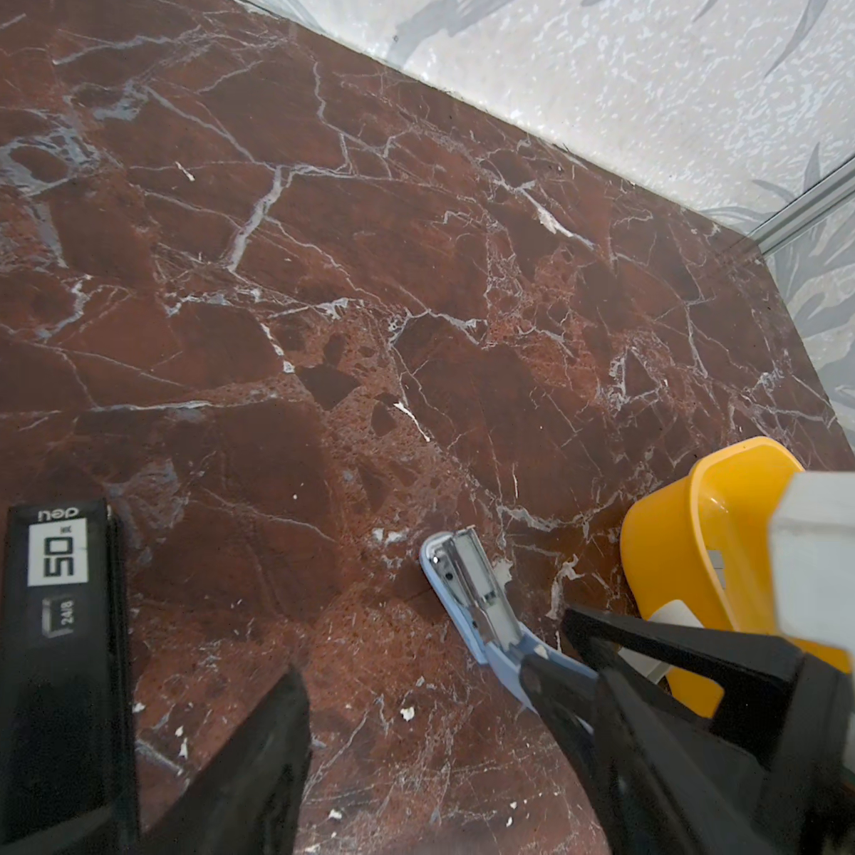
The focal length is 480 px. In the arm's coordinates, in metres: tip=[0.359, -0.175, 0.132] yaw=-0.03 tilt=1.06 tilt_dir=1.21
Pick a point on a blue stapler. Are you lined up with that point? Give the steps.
Blue stapler: at (467, 585)
Where the gripper would land if lowered vertically: (289, 708)
Gap right in the picture ≈ 0.067 m
Gap up in the picture ≈ 0.045 m
Picture right, in the arm's axes = (cos(yaw), sin(yaw)) = (cos(-0.03), sin(-0.03)) = (1.000, -0.030)
Picture up, in the arm's axes = (-sin(yaw), cos(yaw)) = (0.030, 1.000)
Move = gap right * picture right + gap up * picture up = 0.067 * (1.000, -0.030) + 0.045 * (0.030, 1.000) = (0.068, 0.043) m
Target = tip + move = (0.359, -0.175) + (0.068, 0.043) = (0.427, -0.132) m
Distance to move = sqrt(0.068^2 + 0.043^2) = 0.080 m
Lined up (within 0.02 m)? 0.080 >= 0.02, so no
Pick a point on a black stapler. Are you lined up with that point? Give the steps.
Black stapler: at (58, 667)
Where the gripper would land if lowered vertically: (289, 708)
Gap right in the picture ≈ -0.072 m
Gap up in the picture ≈ 0.009 m
Picture right, in the arm's axes = (cos(yaw), sin(yaw)) = (cos(-0.03), sin(-0.03)) = (1.000, -0.030)
Picture up, in the arm's axes = (-sin(yaw), cos(yaw)) = (0.030, 1.000)
Move = gap right * picture right + gap up * picture up = -0.072 * (1.000, -0.030) + 0.009 * (0.030, 1.000) = (-0.072, 0.011) m
Target = tip + move = (0.359, -0.175) + (-0.072, 0.011) = (0.287, -0.164) m
Distance to move = sqrt((-0.072)^2 + 0.011^2) = 0.073 m
Lined up (within 0.02 m)? 0.073 >= 0.02, so no
